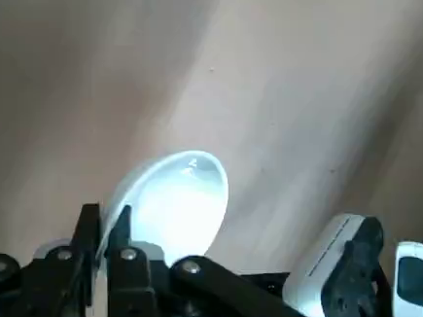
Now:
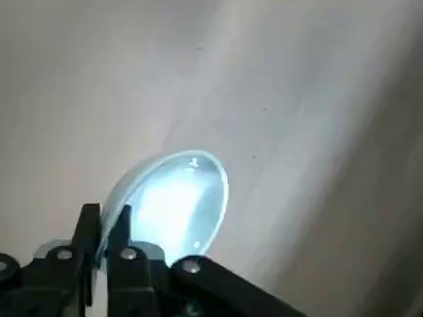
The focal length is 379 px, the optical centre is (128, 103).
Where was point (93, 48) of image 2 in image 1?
[114, 75]
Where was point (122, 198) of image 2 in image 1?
moved
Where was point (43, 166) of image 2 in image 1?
[68, 187]
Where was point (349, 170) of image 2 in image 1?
[355, 179]
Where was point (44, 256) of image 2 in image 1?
on the gripper
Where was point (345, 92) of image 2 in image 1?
[349, 105]
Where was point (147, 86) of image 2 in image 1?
[163, 108]
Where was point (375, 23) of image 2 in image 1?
[376, 39]
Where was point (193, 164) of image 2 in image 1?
moved
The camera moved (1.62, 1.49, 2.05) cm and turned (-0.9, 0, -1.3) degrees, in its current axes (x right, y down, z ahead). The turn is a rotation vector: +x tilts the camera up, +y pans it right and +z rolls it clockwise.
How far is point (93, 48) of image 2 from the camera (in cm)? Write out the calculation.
In image 1: (114, 75)
Lens distortion: small
With the camera's turn undone = (114, 75) rotated by (0.9, 0, 1.3) degrees = (115, 69)
Parallax in x = 115 - 93 = 22 px
Pixels from centre = 115 - 128 = -13 px
Depth = (focal length * move right - pixels from centre * move ahead) / parallax = (379 * 1.62 - (-13) * 2.05) / 22 = (613.98 - (-26.65)) / 22 = 640.63 / 22 = 29.1 cm
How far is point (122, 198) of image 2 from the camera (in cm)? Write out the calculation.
In image 1: it moved, so can't triangulate
Depth by eye ≈ 13.9 cm
